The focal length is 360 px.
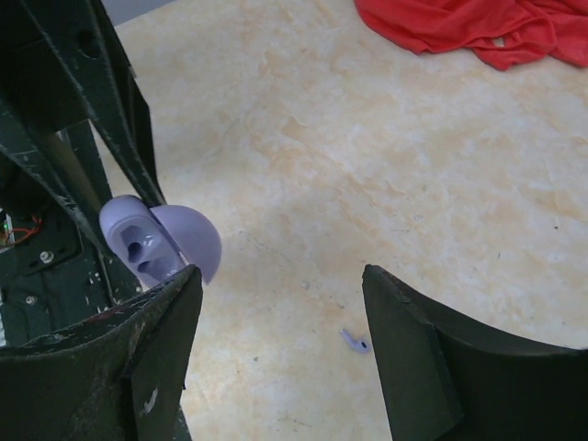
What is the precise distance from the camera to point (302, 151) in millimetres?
448

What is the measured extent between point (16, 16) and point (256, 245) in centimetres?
29.8

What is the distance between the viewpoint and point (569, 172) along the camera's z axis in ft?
1.325

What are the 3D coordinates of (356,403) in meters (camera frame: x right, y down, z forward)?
(0.059, 0.170, 0.338)

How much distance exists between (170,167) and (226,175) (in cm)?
7.6

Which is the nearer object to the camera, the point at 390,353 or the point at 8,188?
the point at 390,353

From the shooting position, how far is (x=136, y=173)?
0.503 feet

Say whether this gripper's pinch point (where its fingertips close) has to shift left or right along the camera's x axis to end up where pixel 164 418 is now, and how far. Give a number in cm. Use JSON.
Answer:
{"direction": "left", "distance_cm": 3.3}

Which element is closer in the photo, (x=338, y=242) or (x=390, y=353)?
(x=390, y=353)

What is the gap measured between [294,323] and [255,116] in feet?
0.890

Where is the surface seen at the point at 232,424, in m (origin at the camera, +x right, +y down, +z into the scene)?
(-0.058, 0.192, 0.342)

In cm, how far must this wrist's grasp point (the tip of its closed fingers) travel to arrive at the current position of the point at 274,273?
24.7

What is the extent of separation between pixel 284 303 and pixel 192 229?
0.247 m

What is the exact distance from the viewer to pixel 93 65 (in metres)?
0.133

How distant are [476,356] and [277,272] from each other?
336 mm

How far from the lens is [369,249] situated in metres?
0.393

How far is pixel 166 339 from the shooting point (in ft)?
0.337

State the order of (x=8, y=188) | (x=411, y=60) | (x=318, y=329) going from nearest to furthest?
(x=318, y=329), (x=8, y=188), (x=411, y=60)

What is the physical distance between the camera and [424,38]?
47.7 centimetres

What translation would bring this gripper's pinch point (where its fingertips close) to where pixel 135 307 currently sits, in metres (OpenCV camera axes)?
(-0.039, 0.002, -0.053)

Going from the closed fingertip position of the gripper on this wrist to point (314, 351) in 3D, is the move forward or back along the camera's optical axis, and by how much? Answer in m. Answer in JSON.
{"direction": "forward", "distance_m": 0.210}

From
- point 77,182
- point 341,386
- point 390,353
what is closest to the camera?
point 390,353

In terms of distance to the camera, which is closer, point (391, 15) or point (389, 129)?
point (389, 129)

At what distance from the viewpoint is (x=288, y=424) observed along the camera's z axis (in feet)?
1.106

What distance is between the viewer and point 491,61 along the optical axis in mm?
462

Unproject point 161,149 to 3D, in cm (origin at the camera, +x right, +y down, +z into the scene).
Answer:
(-17.4, -9.7, 47.1)
